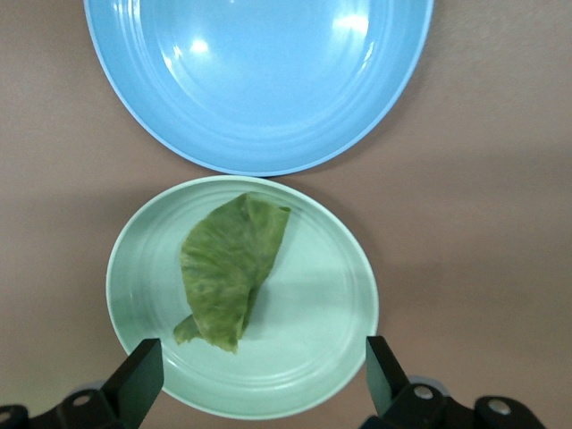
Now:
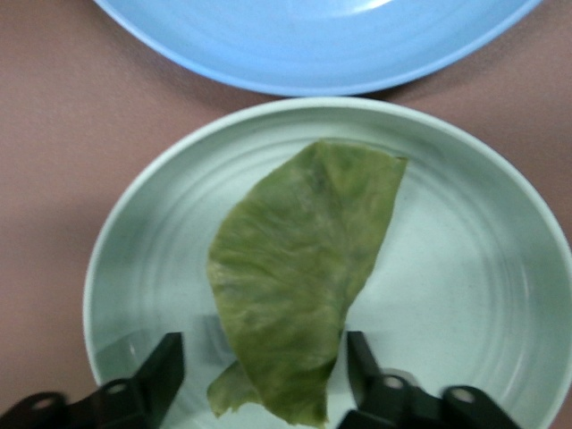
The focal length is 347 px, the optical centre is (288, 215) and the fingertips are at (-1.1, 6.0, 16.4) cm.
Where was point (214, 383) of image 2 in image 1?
[178, 326]
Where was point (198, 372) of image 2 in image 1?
[170, 317]
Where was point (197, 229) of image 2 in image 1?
[176, 232]
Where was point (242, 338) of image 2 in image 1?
[195, 297]
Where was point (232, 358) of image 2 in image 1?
[190, 312]
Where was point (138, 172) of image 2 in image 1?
[147, 199]
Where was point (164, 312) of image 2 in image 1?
[153, 278]
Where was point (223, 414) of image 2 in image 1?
[182, 343]
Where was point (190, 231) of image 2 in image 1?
[172, 233]
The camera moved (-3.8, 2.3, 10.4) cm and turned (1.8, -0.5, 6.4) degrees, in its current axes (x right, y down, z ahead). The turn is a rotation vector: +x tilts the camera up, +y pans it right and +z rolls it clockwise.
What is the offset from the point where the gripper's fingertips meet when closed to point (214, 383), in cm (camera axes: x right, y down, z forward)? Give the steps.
Match in image 1: (178, 326)
Lens distortion: small
With the camera's turn undone = (178, 326) rotated by (-1.8, 0.5, -6.4) degrees = (194, 349)
Shift in y = 349 − 383 = -34 px
Pixels from centre = 349 − 215 = 134 px
Depth = (focal length × move down − pixels from centre × move ahead) / shift = (347 × 2.3 − 134 × 10.4) / (-34) = (798.1 − 1393.6) / (-34) = -595.5 / (-34) = 17.5 cm
Right of the camera = (x − centre x) × depth / focal length = (214 − 288) × 17.5 / 347 = -3.7 cm
Down from the camera = (y − centre y) × depth / focal length = (383 − 215) × 17.5 / 347 = 8.5 cm
From the fingertips = (right, down, depth) − fingertips = (-3.7, 8.5, 17.5) − (-1.1, 6.0, 16.4) = (-2.6, 2.5, 1.1) cm
Would the fingertips close on that exact spot? no
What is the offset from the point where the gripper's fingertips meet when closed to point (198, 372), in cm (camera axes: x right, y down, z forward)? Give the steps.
Match in image 1: (170, 317)
Lens distortion: small
With the camera's turn undone = (170, 317) rotated by (-1.8, 0.5, -6.4) degrees = (185, 341)
Shift in y = 341 − 372 = -31 px
Pixels from centre = 341 − 215 = 126 px
Depth = (focal length × move down − pixels from centre × move ahead) / shift = (347 × 2.3 − 126 × 10.4) / (-31) = (798.1 − 1310.4) / (-31) = -512.3 / (-31) = 16.5 cm
Right of the camera = (x − centre x) × depth / focal length = (198 − 288) × 16.5 / 347 = -4.3 cm
Down from the camera = (y − centre y) × depth / focal length = (372 − 215) × 16.5 / 347 = 7.5 cm
From the fingertips = (right, down, depth) − fingertips = (-4.3, 7.5, 16.5) − (-1.1, 6.0, 16.4) = (-3.2, 1.5, 0.1) cm
Would the fingertips close on that exact spot? maybe
